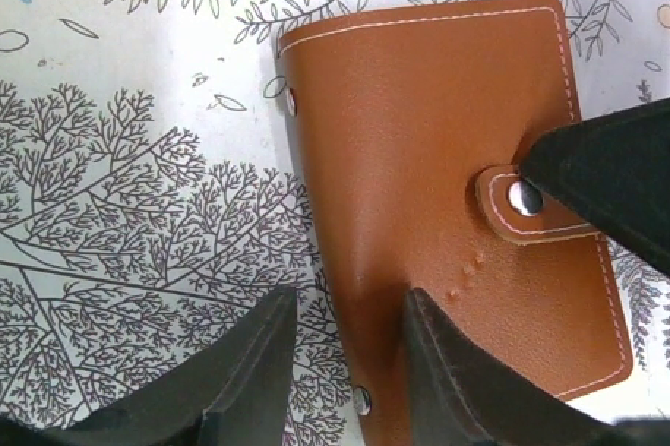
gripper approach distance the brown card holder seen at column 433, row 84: 0.043 m
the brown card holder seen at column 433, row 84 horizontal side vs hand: Right
